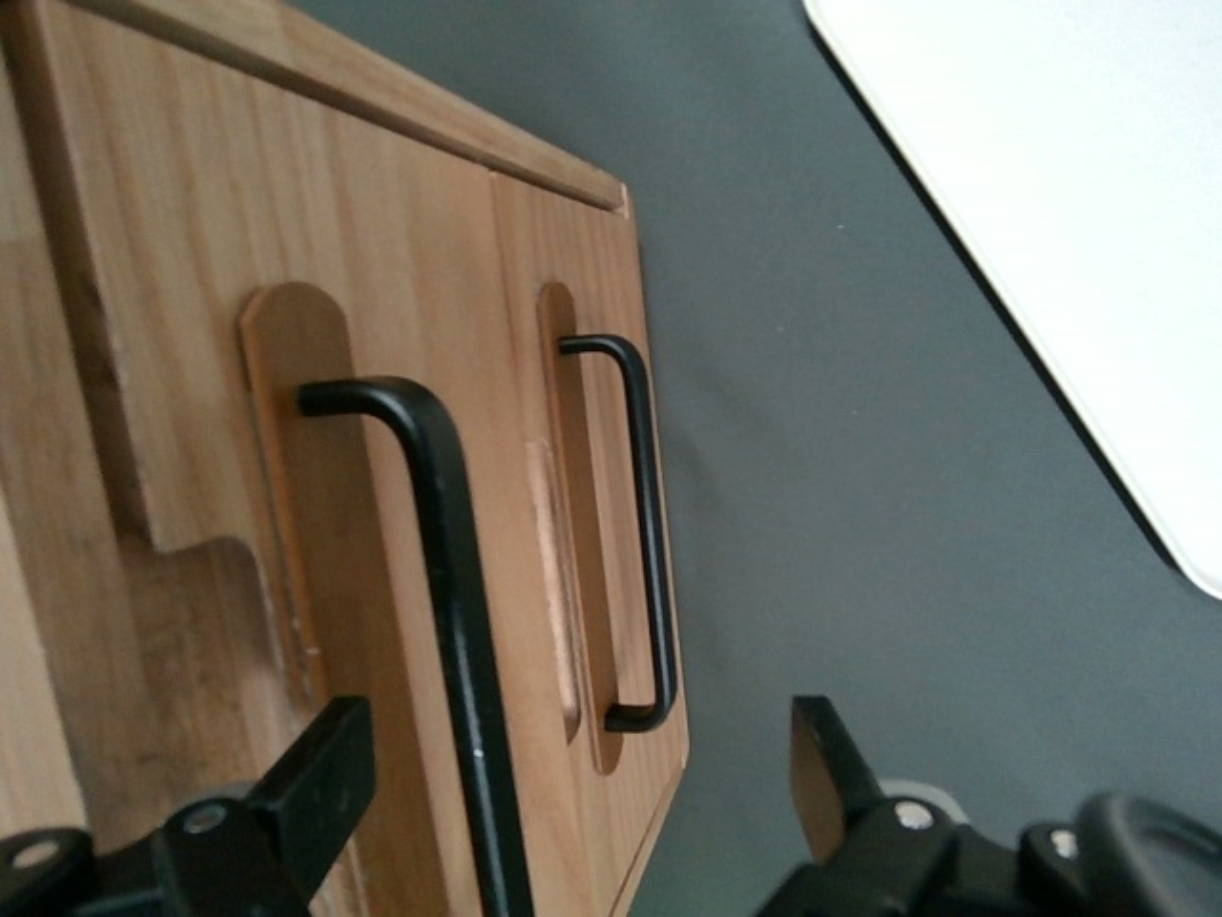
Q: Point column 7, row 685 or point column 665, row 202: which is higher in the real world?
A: Point column 7, row 685
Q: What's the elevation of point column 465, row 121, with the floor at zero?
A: 18.0 centimeters
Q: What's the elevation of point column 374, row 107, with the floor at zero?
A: 22.9 centimeters
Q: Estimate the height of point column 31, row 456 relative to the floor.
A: 33.1 centimeters
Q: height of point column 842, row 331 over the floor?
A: 0.0 centimeters
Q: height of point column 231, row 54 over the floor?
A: 27.6 centimeters
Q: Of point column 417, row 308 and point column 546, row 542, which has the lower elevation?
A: Point column 546, row 542
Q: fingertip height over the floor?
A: 27.5 centimeters
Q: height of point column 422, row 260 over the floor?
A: 21.7 centimeters
